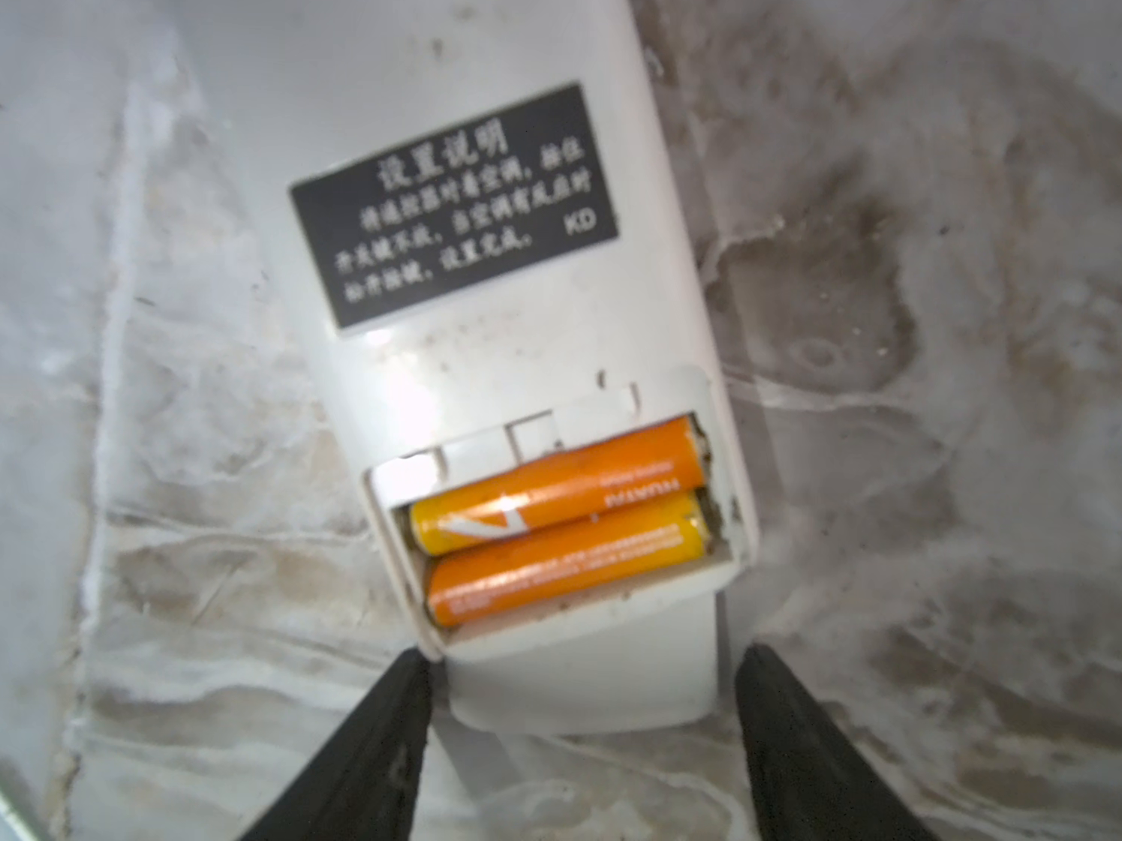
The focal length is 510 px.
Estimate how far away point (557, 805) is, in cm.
10.4
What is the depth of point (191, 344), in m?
0.084
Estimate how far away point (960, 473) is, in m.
0.088
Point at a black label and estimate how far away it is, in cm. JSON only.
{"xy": [485, 198], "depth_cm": 6.1}
